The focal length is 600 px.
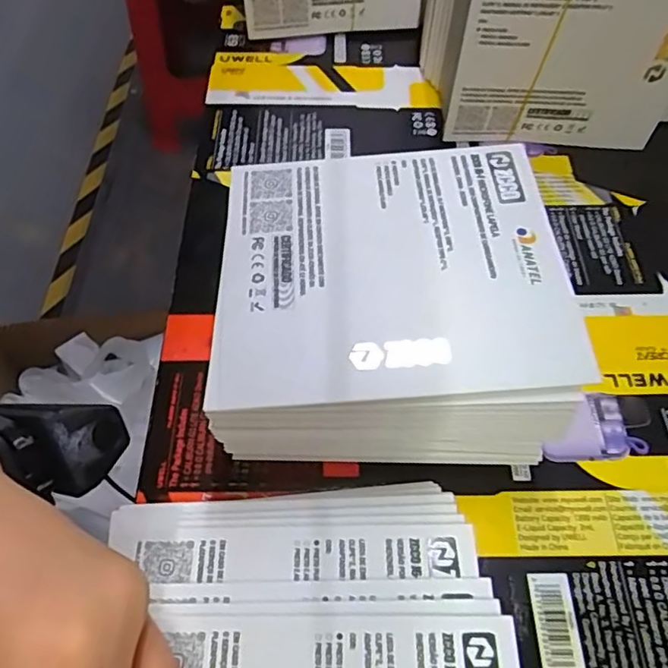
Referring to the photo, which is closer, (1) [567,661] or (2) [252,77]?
(1) [567,661]

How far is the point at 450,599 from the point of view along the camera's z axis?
0.622ft

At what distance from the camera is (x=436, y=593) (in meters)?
0.191

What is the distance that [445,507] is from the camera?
0.694 ft

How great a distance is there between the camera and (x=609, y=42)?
280mm

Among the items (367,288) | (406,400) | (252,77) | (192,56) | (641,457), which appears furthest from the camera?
(192,56)

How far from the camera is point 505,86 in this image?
0.303m

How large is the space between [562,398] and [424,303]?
5.4 cm

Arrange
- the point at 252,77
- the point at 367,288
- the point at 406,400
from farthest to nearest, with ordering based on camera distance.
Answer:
the point at 252,77 > the point at 367,288 > the point at 406,400

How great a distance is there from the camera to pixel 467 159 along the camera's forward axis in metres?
0.241

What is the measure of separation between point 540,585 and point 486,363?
3.37 inches

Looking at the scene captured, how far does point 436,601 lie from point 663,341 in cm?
15.9

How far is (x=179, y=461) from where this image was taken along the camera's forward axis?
23.6 cm

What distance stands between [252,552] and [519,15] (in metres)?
0.257

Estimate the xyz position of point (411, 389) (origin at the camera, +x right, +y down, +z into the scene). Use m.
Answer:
(0.025, 0.018, 0.188)

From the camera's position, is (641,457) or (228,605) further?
(641,457)

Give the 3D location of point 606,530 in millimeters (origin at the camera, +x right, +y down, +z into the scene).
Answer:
(101, 73, 221)

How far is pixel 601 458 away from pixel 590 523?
0.089 feet

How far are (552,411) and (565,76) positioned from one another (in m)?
0.188

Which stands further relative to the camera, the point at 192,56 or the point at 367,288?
the point at 192,56

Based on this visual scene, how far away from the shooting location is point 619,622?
8.03 inches

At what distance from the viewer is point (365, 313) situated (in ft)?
0.667

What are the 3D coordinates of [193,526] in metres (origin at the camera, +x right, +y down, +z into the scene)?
(-0.049, 0.067, 0.206)
